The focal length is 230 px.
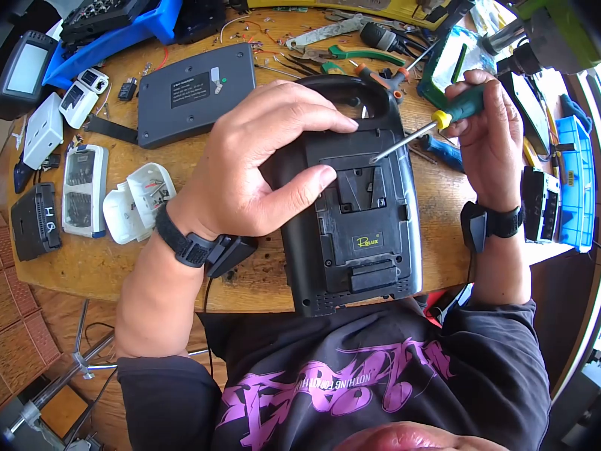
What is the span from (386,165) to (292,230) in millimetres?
105

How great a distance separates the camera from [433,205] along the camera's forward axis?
28.3 centimetres

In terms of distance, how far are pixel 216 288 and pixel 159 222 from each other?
0.425 feet

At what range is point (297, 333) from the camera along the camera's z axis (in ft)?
1.056

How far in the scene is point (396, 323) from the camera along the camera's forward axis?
30.1 centimetres

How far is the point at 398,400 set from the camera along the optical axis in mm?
182

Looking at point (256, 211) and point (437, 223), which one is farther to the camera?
point (437, 223)

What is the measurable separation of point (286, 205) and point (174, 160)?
0.644 feet

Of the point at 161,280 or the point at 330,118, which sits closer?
the point at 330,118

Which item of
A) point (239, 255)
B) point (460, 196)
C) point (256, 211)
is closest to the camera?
point (256, 211)

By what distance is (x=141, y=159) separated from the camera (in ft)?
0.850

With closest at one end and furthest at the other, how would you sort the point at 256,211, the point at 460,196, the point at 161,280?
1. the point at 256,211
2. the point at 161,280
3. the point at 460,196

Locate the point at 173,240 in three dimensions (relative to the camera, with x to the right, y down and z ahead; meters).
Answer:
(-0.117, 0.014, 0.191)

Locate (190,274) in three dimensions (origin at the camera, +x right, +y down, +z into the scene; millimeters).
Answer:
(-113, 51, 216)

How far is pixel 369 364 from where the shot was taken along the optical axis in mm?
255

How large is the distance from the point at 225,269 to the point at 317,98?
0.664 ft

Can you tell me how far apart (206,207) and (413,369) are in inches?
11.12

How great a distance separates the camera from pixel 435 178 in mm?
279

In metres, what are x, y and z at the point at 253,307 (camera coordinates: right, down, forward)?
(-0.063, 0.109, 0.292)

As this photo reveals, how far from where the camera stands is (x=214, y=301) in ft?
0.956

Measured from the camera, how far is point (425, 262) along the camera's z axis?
0.297 meters

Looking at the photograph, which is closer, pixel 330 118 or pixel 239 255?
pixel 330 118

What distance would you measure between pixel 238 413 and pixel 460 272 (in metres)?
0.373
